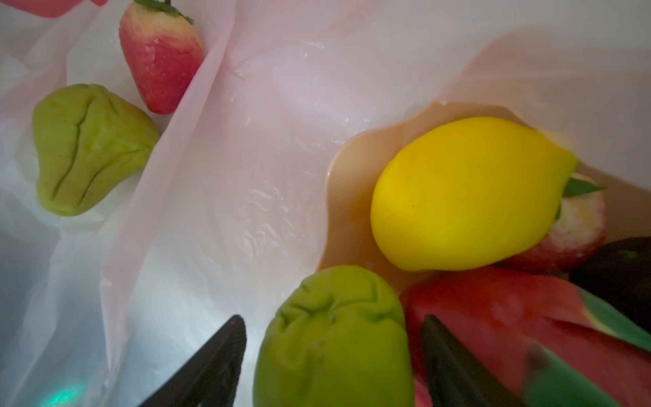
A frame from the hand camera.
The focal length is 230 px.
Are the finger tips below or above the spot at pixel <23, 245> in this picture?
below
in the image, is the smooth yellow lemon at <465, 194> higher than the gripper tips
yes
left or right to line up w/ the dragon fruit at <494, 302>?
right
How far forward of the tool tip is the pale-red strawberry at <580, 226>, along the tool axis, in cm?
about 2.7 centimetres
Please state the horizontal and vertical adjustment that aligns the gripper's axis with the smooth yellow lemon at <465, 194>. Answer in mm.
57 millimetres to the right, 46 millimetres up
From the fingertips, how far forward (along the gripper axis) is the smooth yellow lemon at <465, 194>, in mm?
about 24 millimetres
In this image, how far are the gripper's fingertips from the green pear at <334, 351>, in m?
about 0.021 metres
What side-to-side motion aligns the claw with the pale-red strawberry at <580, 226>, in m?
0.119 metres to the right
